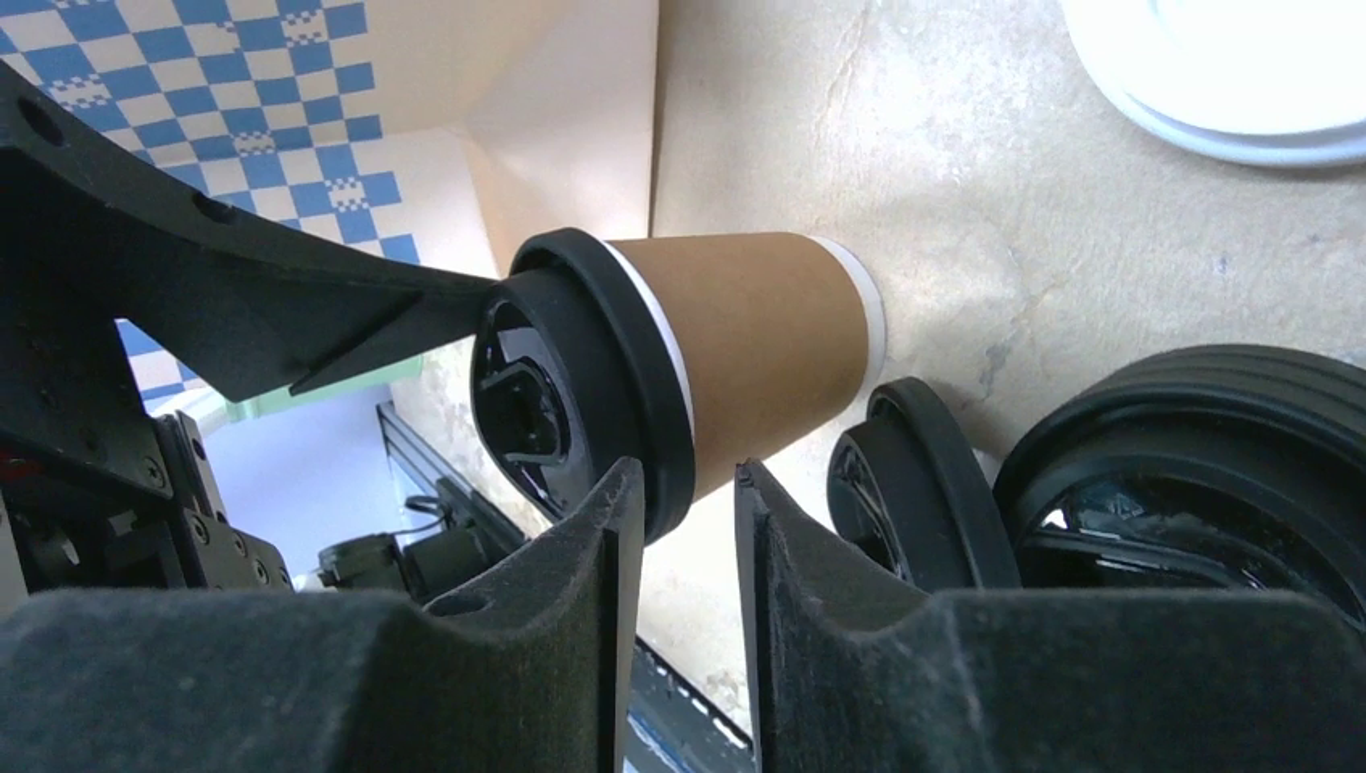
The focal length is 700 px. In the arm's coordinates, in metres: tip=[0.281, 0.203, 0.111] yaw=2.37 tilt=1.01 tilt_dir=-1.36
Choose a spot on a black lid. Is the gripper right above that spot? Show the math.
Black lid: at (575, 393)
Where the gripper would land: (890, 393)
Gap right in the picture ≈ -0.024 m
Gap up in the picture ≈ 0.013 m
Picture right, in the arm's axes = (cos(yaw), sin(yaw)) = (cos(2.37), sin(2.37)) = (-0.717, 0.697)
Picture up, in the arm's axes = (-sin(yaw), cos(yaw)) = (-0.697, -0.717)
Move = gap right × picture right + gap up × picture up = -0.024 × (-0.717, 0.697) + 0.013 × (-0.697, -0.717) = (0.008, -0.026) m
New position = tip + move = (0.281, 0.203) + (0.008, -0.026) = (0.289, 0.177) m
Length of the move = √(0.008² + (-0.026)²) = 0.027 m
Lined up (within 0.02 m)? 0.027 ≥ 0.02, so no
